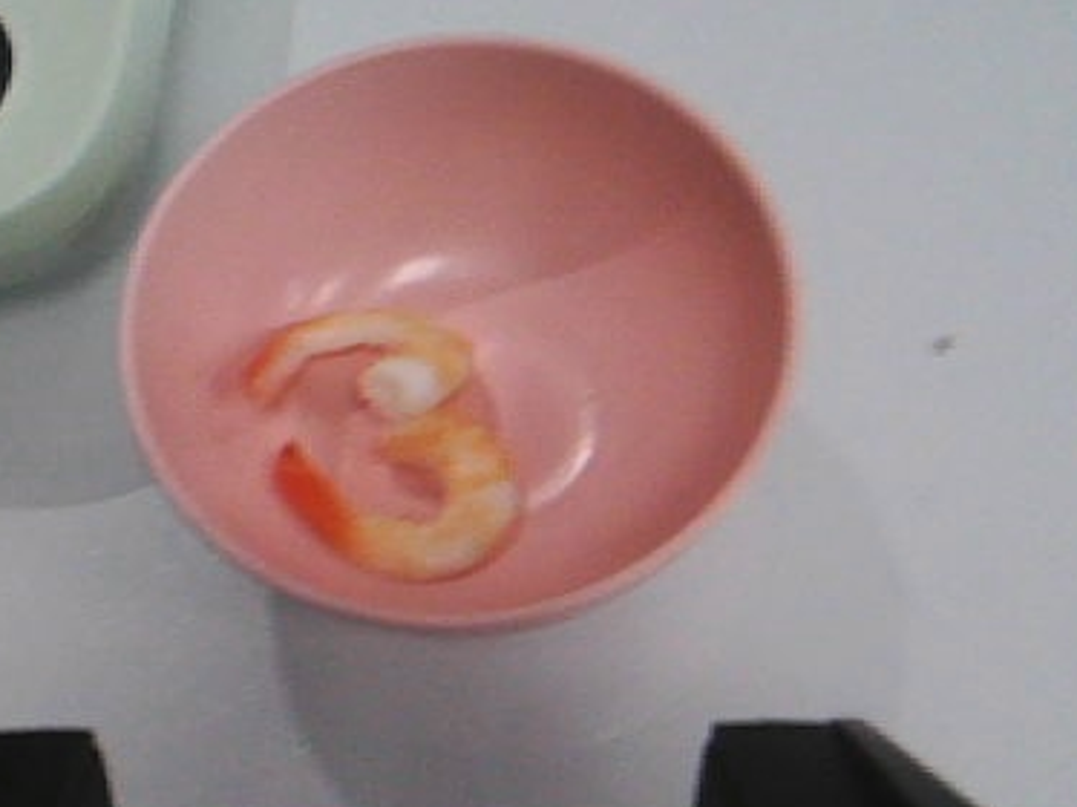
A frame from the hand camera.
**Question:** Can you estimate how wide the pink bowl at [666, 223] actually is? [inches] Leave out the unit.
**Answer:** 5.2

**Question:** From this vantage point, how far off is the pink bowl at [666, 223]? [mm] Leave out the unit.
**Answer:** 310

